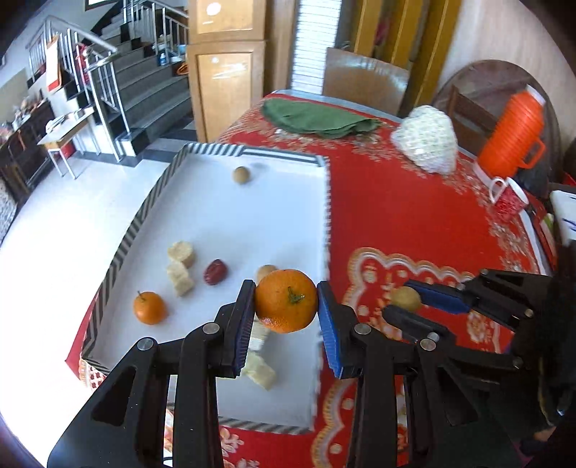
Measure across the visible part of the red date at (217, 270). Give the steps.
Actual size ≈ 2.8 cm
Edge pixels: (205, 283), (225, 263)
Size in the image = sqrt((225 - 205)^2 + (283 - 263)^2) = 28 px
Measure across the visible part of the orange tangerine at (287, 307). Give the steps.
Actual size ≈ 3.3 cm
Edge pixels: (283, 269), (290, 332)
Size in the image = sqrt((290 - 283)^2 + (332 - 269)^2) = 63 px
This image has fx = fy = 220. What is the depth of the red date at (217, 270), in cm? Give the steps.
Distance = focal length * actual size / size in the image = 220 * 2.8 / 28 = 22.0 cm
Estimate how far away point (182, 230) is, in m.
0.252
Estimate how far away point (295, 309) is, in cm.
10.1
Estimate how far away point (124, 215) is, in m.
1.194
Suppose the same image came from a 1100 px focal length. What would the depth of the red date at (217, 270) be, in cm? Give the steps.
Distance = focal length * actual size / size in the image = 1100 * 2.8 / 28 = 110.0 cm
